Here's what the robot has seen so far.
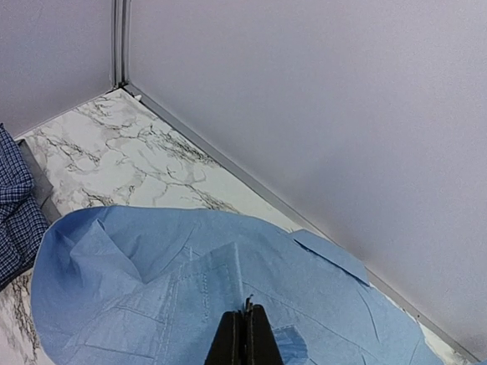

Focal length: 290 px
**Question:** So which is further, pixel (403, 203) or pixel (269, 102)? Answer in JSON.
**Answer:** {"estimate": "pixel (269, 102)"}

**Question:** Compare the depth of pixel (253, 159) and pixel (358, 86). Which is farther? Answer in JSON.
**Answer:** {"estimate": "pixel (253, 159)"}

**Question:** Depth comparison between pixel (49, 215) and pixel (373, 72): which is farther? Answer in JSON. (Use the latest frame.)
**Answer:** {"estimate": "pixel (49, 215)"}

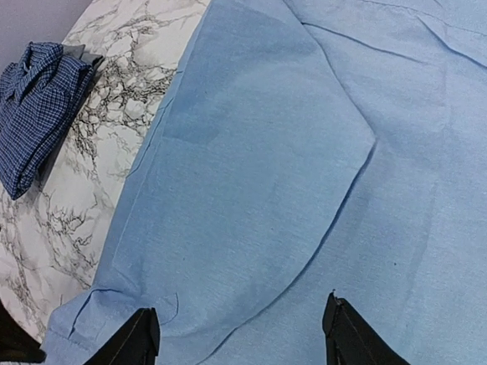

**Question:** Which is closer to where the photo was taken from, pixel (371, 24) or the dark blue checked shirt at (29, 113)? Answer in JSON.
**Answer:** {"estimate": "pixel (371, 24)"}

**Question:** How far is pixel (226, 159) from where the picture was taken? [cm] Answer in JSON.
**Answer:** {"estimate_cm": 24.3}

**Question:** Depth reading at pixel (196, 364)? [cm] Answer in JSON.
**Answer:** {"estimate_cm": 19.8}

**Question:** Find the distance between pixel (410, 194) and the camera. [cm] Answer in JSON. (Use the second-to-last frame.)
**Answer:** {"estimate_cm": 34.2}

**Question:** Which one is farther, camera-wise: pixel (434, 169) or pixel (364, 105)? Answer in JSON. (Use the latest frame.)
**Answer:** {"estimate": "pixel (364, 105)"}

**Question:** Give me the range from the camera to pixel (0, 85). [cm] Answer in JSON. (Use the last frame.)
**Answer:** {"estimate_cm": 41.3}

